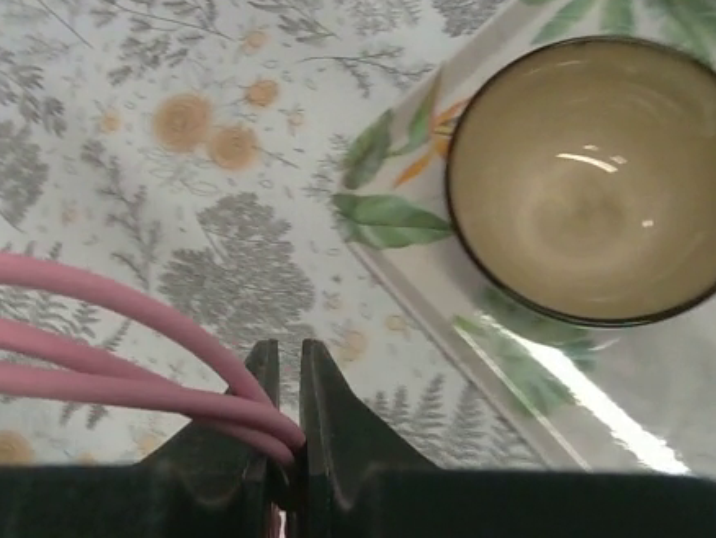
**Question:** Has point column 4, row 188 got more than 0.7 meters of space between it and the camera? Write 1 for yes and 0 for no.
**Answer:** 0

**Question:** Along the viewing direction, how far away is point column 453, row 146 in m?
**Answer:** 0.297

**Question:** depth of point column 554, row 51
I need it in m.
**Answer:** 0.299

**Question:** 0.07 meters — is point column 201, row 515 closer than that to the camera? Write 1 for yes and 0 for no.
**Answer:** 1

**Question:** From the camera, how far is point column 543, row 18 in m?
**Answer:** 0.373

